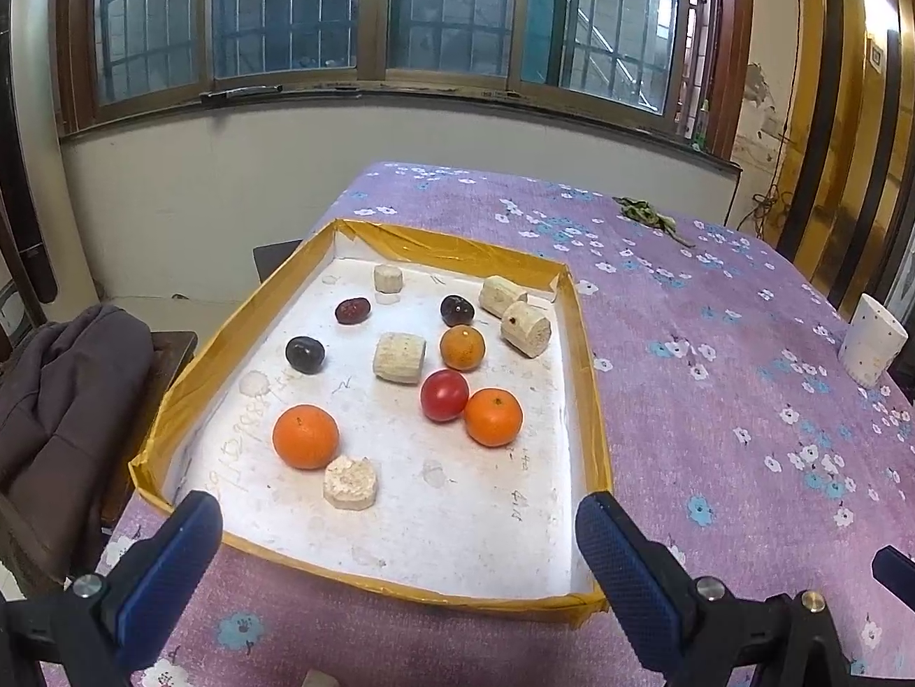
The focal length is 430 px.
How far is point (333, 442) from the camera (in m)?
0.219
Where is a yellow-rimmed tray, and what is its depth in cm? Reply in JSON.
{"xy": [584, 369], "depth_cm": 26.5}
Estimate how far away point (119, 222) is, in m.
1.502
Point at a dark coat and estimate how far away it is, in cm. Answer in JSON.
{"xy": [48, 392], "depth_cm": 50.1}
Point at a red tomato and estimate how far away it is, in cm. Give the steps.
Location: (443, 394)
Opposite edges: (444, 368), (444, 423)
Size in the image = 423 − 368 = 55 px
Physical size ≈ 3.3 cm
Distance = focal length × physical size / size in the image = 430 × 3.3 / 55 = 25.8 cm
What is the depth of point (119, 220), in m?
1.493
